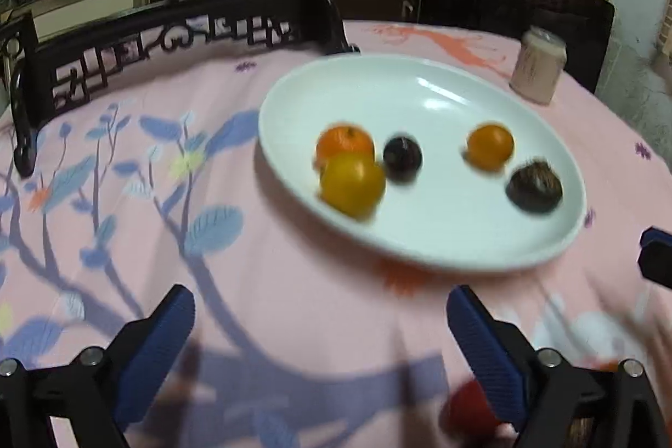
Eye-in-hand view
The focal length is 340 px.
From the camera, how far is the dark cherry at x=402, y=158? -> Around 21.7 cm
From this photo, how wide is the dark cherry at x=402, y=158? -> Around 2.7 cm
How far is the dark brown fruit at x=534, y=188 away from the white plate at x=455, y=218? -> Around 6.7 cm
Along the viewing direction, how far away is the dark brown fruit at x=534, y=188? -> Around 20.6 cm
